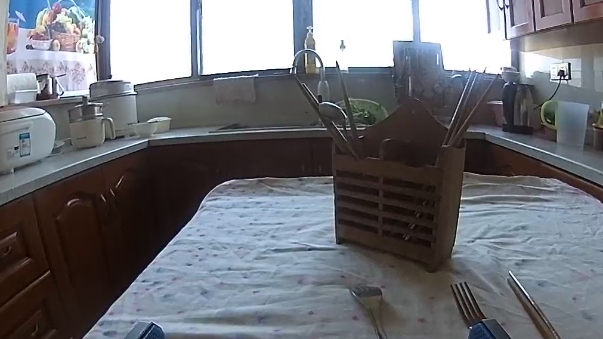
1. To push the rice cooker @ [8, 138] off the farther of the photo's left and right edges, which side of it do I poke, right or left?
left
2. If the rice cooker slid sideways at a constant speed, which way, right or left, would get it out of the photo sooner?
left
